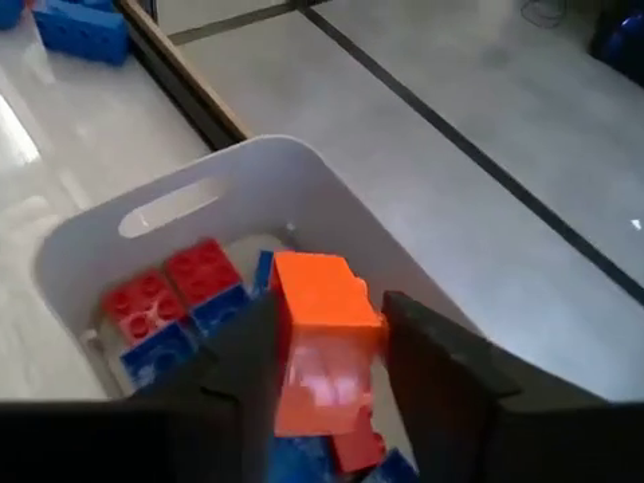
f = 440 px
### How do the point at (412,54) and the bright orange studded plastic brick at (317,334) compare, which is closer to the camera? Format: JSON
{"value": "bright orange studded plastic brick at (317,334)"}

### Judging by depth only, is the point at (36,314) nearer to the viewer than the point at (290,452)? Format: JSON
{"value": false}

### Depth of the white plastic tub at (298,175) from the viewer, in centimetres? No need to be exact. Format: JSON
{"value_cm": 23}

